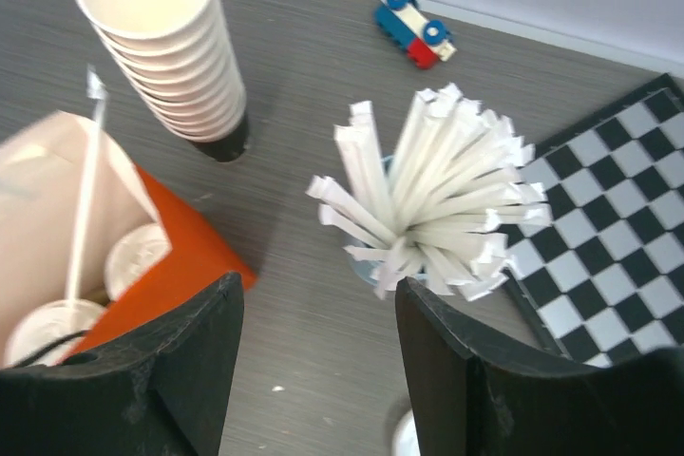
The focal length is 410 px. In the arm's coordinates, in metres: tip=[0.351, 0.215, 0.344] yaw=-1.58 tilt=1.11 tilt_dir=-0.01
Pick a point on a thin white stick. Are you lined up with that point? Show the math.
Thin white stick: at (78, 251)
Going straight down, the gripper lands at: (325, 316)
Error right in the image ≈ -0.192 m
Error up in the image ≈ 0.044 m
Image right, in the arm's axes = (cos(yaw), sin(yaw)) = (cos(-1.58), sin(-1.58)) = (-0.009, -1.000)
Image up, in the arm's axes = (-sin(yaw), cos(yaw)) = (1.000, -0.009)
Move = error right × image right + error up × image up = -0.192 × (-0.009, -1.000) + 0.044 × (1.000, -0.009) = (0.046, 0.192) m
Target = tip + move = (0.351, 0.215) + (0.046, 0.192) = (0.397, 0.407) m
Length of the move = √(0.046² + 0.192²) = 0.197 m
Lined up (within 0.02 m)? 0.197 ≥ 0.02, so no
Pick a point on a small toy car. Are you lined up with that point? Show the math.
Small toy car: at (422, 37)
Going straight down, the gripper lands at: (325, 316)
Error right in the image ≈ 0.118 m
Error up in the image ≈ 0.325 m
Image right, in the arm's axes = (cos(yaw), sin(yaw)) = (cos(-1.58), sin(-1.58)) = (-0.009, -1.000)
Image up, in the arm's axes = (-sin(yaw), cos(yaw)) = (1.000, -0.009)
Move = error right × image right + error up × image up = 0.118 × (-0.009, -1.000) + 0.325 × (1.000, -0.009) = (0.324, -0.121) m
Target = tip + move = (0.351, 0.215) + (0.324, -0.121) = (0.675, 0.094) m
Length of the move = √(0.324² + (-0.121)²) = 0.346 m
Lined up (within 0.02 m)? 0.346 ≥ 0.02, so no
